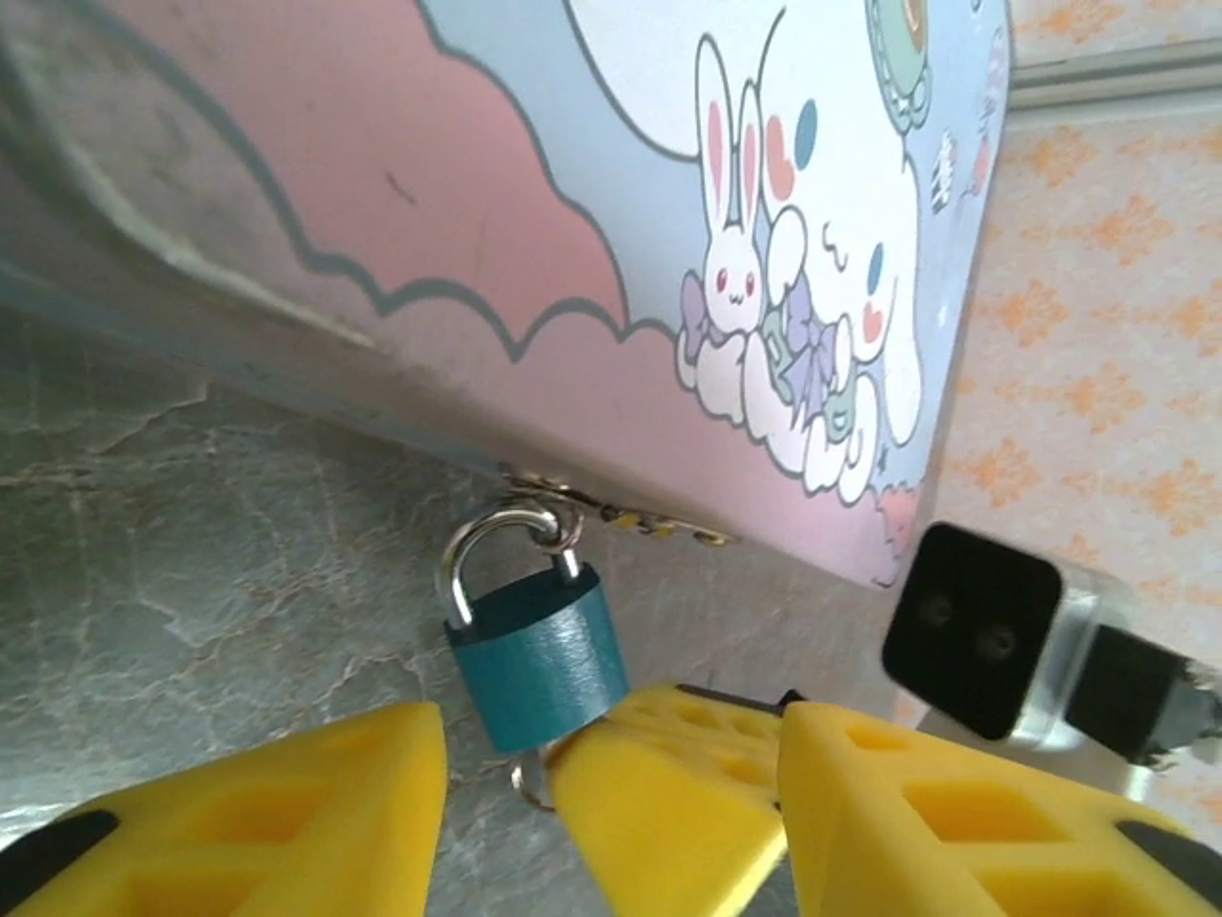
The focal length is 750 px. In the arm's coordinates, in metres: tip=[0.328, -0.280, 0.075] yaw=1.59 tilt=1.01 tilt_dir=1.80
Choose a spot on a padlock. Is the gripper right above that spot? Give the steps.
Padlock: pixel (537, 648)
Where the gripper would land: (302, 615)
Error right in the picture ≈ 0.012 m
Error up in the picture ≈ 0.001 m
Picture right, in the arm's axes = (cos(yaw), sin(yaw)) = (cos(1.59), sin(1.59)) = (-0.019, 1.000)
Picture up, in the arm's axes = (-sin(yaw), cos(yaw)) = (-1.000, -0.019)
Move = error right × picture right + error up × picture up = 0.012 × (-0.019, 1.000) + 0.001 × (-1.000, -0.019) = (-0.001, 0.012) m
Target = tip + move = (0.328, -0.280) + (-0.001, 0.012) = (0.327, -0.268) m
Distance to move = √((-0.001)² + 0.012²) = 0.012 m
Lined up (within 0.02 m)? 0.012 < 0.02, so yes
